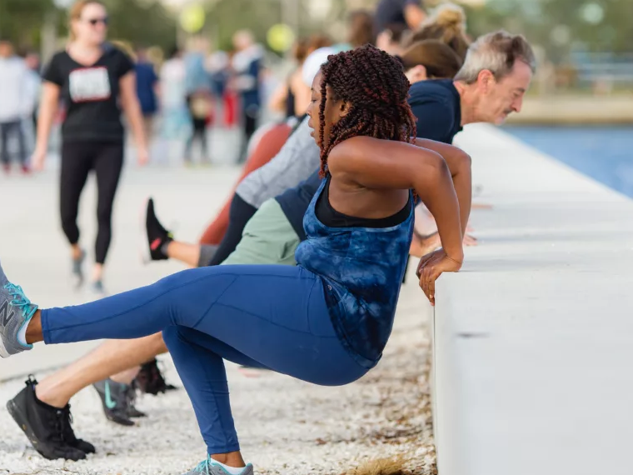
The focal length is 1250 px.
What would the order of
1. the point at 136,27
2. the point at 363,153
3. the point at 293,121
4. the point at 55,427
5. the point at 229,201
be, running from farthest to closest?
the point at 136,27
the point at 293,121
the point at 229,201
the point at 55,427
the point at 363,153

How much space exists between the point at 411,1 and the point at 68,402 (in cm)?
700

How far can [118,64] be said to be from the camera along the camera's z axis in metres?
8.31

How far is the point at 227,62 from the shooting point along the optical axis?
1011 inches

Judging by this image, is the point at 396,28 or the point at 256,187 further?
the point at 396,28

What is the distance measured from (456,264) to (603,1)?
240 ft

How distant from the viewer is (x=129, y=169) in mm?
18378

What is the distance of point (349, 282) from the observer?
3512mm

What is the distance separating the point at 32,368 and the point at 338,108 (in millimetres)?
3274

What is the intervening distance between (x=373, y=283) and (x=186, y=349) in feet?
2.34

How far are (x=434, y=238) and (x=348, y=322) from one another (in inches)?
37.7

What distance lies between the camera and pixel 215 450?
158 inches

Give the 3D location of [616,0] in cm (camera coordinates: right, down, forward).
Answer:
(1755, -1385, 7250)

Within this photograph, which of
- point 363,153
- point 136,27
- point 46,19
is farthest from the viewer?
point 136,27

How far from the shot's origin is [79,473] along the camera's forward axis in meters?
4.39

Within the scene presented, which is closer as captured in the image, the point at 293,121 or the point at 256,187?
the point at 256,187

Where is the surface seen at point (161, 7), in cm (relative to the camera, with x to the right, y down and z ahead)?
(-983, -1460, 7963)

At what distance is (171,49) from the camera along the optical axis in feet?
65.7

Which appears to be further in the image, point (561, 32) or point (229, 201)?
point (561, 32)

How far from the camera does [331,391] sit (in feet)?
19.9

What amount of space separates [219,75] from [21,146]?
304 inches

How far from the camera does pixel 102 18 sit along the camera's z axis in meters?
8.12

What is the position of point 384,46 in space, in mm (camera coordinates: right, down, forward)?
(420, -1182, 7711)
